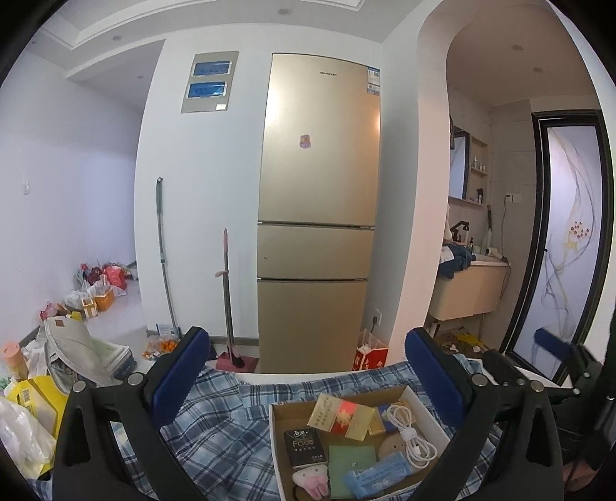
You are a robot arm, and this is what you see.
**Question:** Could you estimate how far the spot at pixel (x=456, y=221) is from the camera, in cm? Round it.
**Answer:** About 168 cm.

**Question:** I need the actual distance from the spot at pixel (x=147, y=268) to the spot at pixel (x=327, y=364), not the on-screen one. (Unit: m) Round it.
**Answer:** About 1.38 m.

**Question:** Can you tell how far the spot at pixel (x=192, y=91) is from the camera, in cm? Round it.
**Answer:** About 116 cm.

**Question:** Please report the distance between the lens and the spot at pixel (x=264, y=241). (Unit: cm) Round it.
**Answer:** About 100 cm.

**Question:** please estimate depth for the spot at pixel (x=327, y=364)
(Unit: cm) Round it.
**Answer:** About 122 cm.

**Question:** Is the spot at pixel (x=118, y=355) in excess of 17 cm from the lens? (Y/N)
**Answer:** Y.

